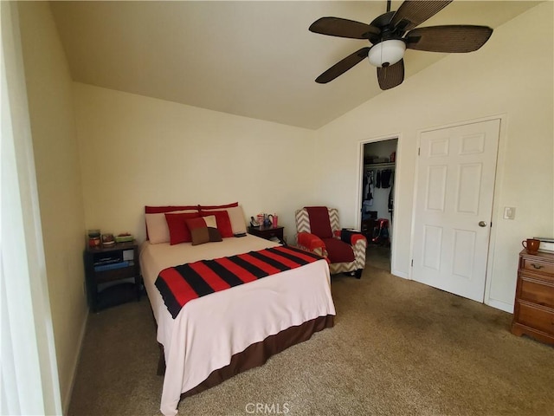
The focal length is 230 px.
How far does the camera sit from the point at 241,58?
7.56 ft

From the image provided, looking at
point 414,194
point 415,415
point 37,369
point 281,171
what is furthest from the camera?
point 281,171

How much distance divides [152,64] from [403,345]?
346cm

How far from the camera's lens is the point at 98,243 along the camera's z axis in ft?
8.15

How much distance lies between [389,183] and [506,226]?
8.33 ft

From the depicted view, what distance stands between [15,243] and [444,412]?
2.24 m

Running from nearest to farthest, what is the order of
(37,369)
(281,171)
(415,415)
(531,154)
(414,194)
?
(37,369) < (415,415) < (531,154) < (414,194) < (281,171)

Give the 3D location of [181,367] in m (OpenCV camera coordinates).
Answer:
(-0.56, 0.92, 1.33)

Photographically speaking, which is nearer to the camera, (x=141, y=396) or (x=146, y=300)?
(x=141, y=396)

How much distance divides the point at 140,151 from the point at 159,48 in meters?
1.22

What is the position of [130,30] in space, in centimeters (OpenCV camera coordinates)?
(-120, -144, 186)

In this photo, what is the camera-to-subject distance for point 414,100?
301 centimetres

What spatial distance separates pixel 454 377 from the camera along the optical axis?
1.58 m

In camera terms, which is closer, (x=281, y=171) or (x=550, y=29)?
(x=550, y=29)

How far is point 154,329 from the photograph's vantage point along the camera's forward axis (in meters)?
2.08

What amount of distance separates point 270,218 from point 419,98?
2.67 metres

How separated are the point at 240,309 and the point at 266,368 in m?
0.51

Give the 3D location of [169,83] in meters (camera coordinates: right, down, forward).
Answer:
(-1.23, -1.41, 2.60)

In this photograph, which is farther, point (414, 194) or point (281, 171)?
point (281, 171)

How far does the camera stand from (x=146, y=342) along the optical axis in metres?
1.92

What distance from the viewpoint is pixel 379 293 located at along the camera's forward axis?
2.79 metres

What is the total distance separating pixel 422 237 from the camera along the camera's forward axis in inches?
121

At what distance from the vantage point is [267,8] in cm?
179
